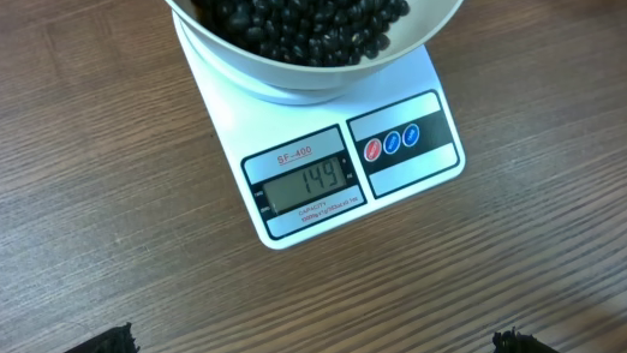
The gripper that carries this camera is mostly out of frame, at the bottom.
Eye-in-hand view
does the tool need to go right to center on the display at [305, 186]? No.
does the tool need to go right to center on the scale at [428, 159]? Yes.
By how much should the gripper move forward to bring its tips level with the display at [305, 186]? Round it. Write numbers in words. Sixteen centimetres.
